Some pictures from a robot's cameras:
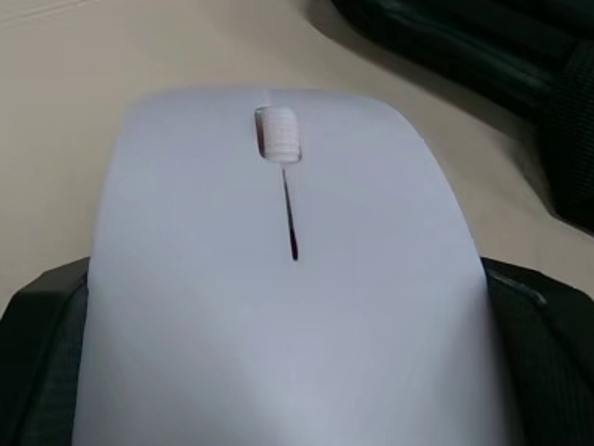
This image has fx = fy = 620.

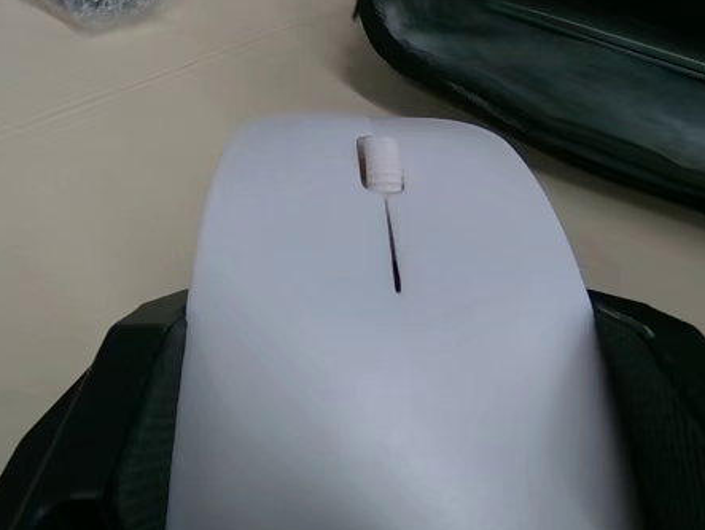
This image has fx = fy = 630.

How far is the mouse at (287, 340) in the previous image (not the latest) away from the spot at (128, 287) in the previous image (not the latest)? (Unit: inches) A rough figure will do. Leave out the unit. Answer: 1
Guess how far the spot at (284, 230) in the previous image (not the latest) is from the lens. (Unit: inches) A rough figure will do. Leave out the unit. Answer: 3
